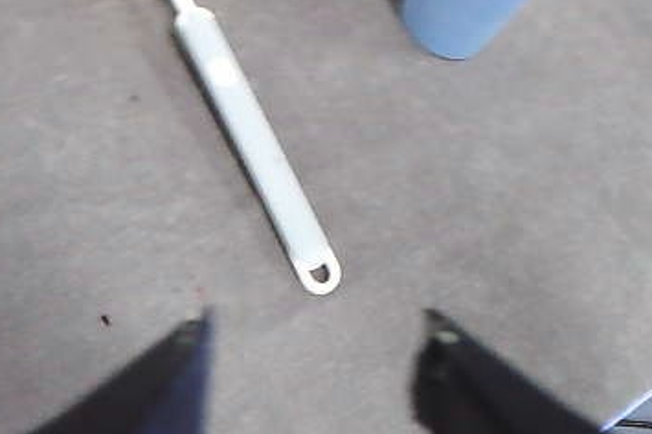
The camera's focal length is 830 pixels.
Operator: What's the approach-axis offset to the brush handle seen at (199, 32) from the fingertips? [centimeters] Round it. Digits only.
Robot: 30
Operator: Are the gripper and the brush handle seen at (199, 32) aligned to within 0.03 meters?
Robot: no
